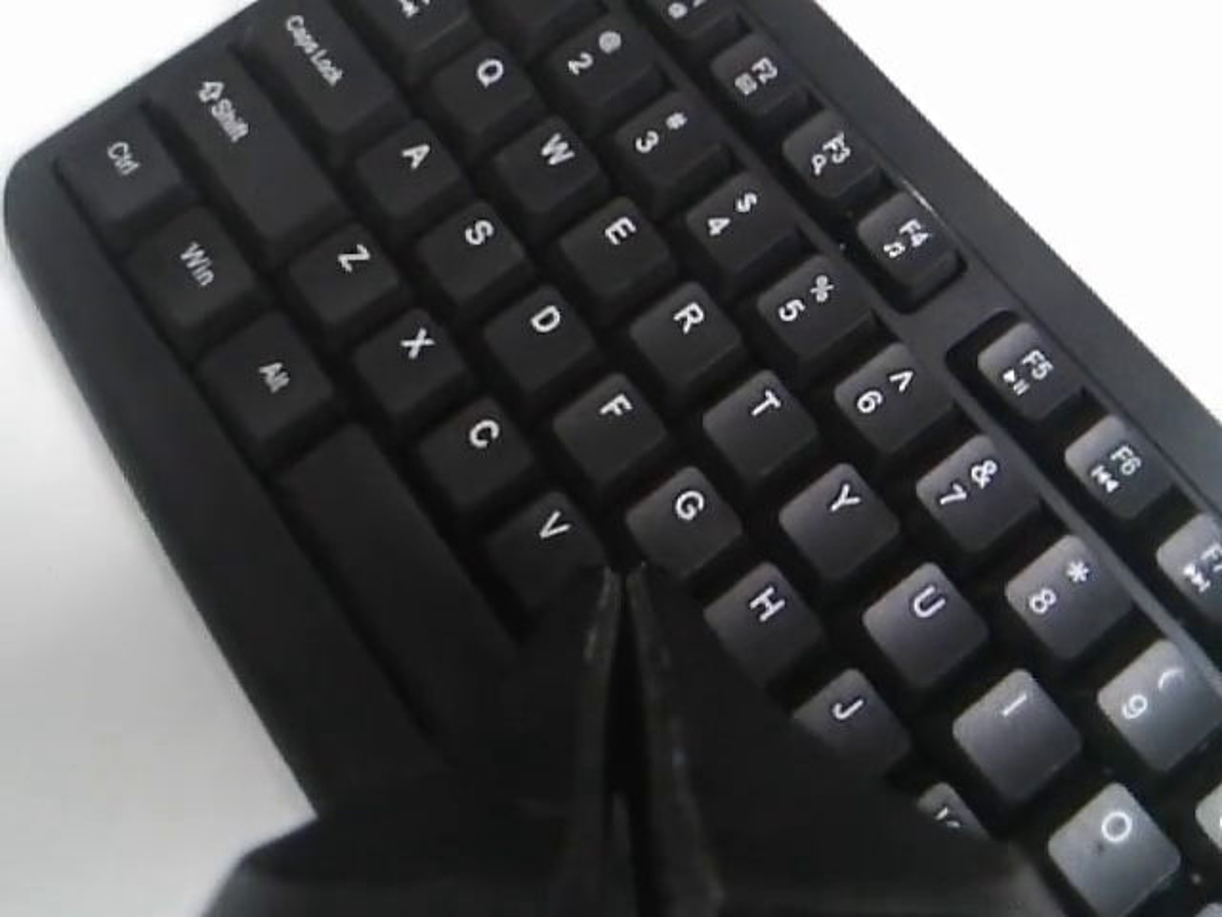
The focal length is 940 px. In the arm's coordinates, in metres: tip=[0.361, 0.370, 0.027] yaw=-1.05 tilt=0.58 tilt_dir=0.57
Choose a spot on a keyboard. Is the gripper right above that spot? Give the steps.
Keyboard: pixel (447, 306)
Going straight down, the gripper lands at: (621, 678)
Offset right in the image ≈ -0.029 m
Offset up in the image ≈ 0.058 m
Image right, in the arm's axes = (cos(yaw), sin(yaw)) = (cos(-1.05), sin(-1.05)) = (0.498, -0.867)
Image up, in the arm's axes = (-sin(yaw), cos(yaw)) = (0.867, 0.498)
Move = offset right * image right + offset up * image up = -0.029 * (0.498, -0.867) + 0.058 * (0.867, 0.498) = (0.036, 0.054) m
Goal = tip + move = (0.361, 0.370) + (0.036, 0.054) = (0.397, 0.424) m
Length of the move = sqrt(0.036^2 + 0.054^2) = 0.065 m
Lined up (within 0.02 m)? 0.065 >= 0.02, so no
